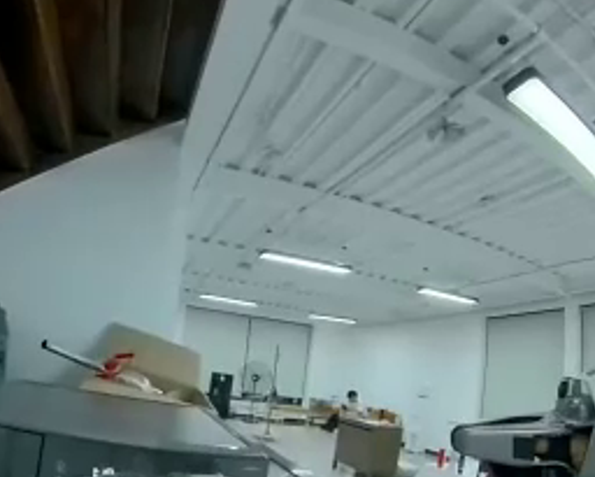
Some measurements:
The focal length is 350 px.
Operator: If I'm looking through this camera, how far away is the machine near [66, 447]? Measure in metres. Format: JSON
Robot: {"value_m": 0.376}
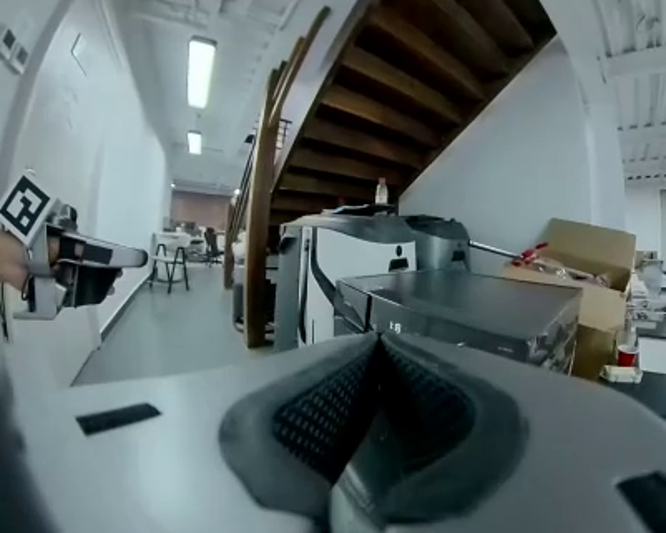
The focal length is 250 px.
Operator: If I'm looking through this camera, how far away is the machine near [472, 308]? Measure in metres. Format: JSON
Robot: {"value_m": 0.500}
